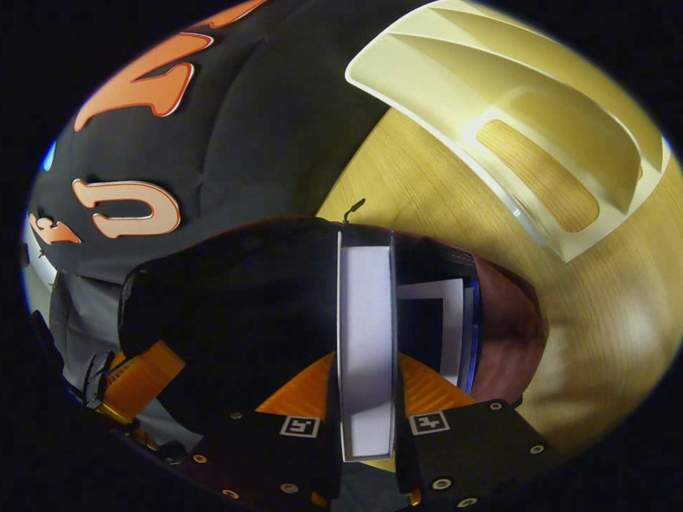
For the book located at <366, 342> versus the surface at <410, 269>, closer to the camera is the book located at <366, 342>.
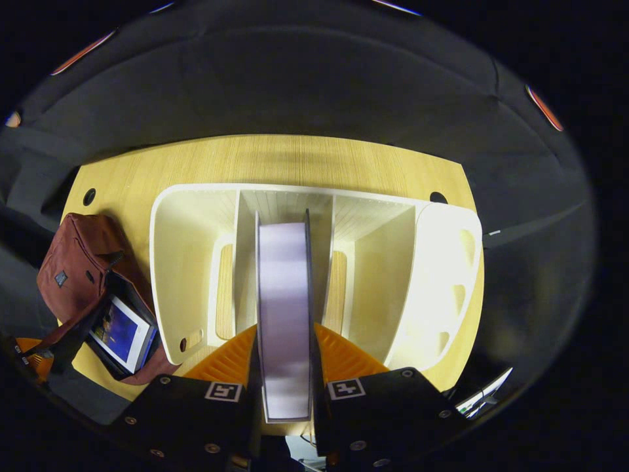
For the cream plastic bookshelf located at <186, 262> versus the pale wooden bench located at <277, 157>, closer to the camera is the cream plastic bookshelf.
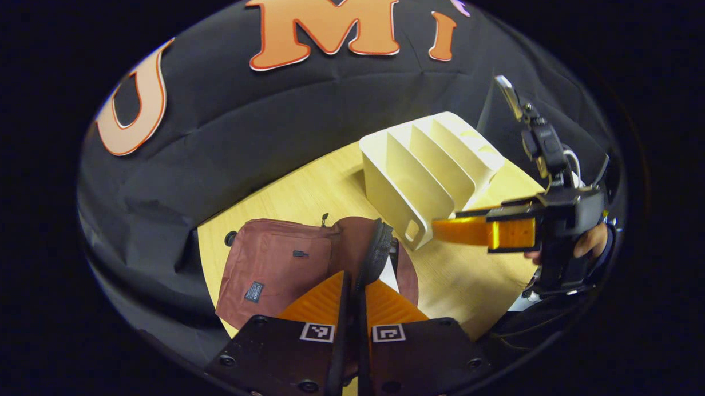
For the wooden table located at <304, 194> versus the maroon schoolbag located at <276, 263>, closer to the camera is the maroon schoolbag.
